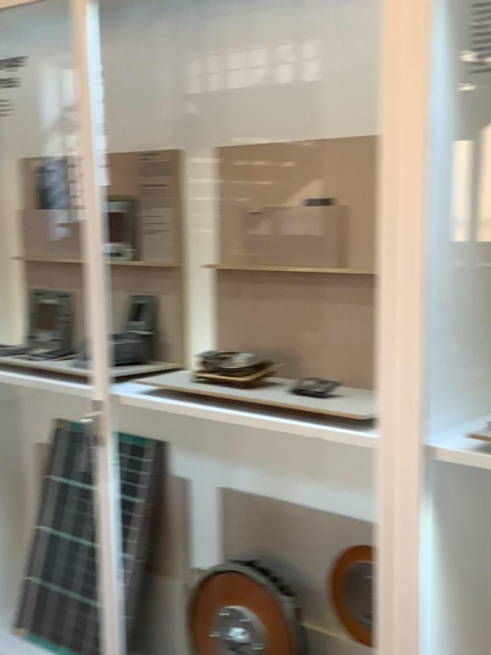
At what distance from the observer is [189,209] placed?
268 centimetres

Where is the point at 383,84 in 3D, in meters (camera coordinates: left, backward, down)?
(-0.25, -1.81, -0.44)

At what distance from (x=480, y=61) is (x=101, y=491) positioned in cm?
131

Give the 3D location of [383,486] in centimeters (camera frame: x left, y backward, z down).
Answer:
(-27, -188, 31)

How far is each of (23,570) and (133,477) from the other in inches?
24.0

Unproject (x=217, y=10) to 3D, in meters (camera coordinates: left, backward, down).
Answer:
(0.07, -2.54, -0.81)

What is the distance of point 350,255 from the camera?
2302 mm

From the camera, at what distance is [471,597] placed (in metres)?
2.22

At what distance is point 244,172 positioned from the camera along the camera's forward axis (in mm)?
2541

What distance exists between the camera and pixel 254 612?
2.52 m

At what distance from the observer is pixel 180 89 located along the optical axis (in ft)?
8.75

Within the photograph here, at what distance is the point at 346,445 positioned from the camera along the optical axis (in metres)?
2.14

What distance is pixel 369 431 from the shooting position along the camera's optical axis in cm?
196

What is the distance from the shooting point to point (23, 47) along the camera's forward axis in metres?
3.07

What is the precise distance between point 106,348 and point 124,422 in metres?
0.32
